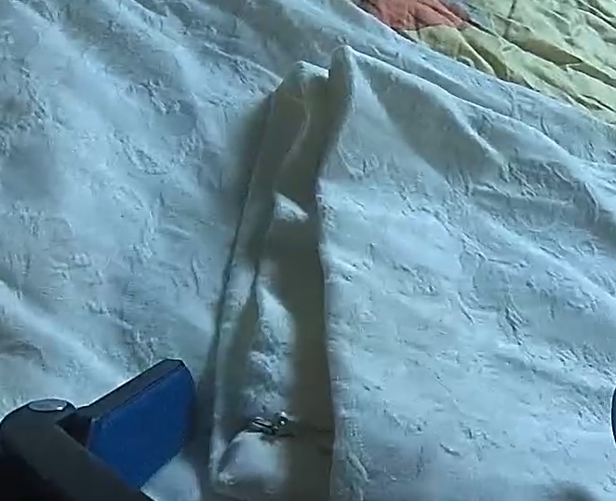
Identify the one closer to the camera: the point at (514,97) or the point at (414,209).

the point at (414,209)

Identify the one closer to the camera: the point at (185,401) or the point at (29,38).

the point at (185,401)

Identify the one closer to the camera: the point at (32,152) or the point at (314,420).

the point at (314,420)

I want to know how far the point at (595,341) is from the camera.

approx. 0.192 meters

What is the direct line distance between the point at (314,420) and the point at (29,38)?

approx. 0.150 meters

